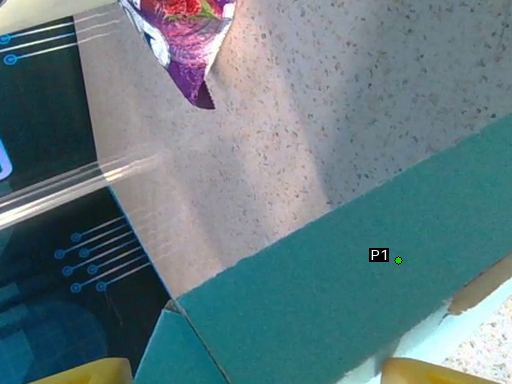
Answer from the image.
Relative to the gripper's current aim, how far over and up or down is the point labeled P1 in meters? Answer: Right by 0.028 m, up by 0.020 m
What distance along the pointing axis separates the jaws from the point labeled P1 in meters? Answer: Roughly 0.013 m
